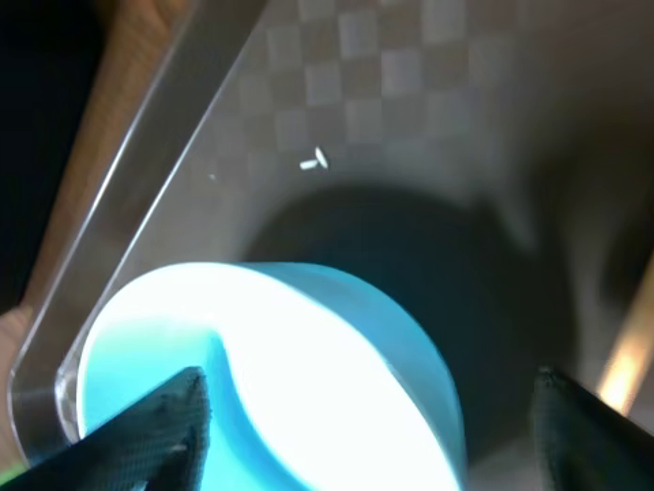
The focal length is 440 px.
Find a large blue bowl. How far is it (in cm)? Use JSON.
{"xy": [319, 360], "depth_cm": 14.9}
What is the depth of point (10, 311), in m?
0.214
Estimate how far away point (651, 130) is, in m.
0.107
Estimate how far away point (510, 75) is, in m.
0.116
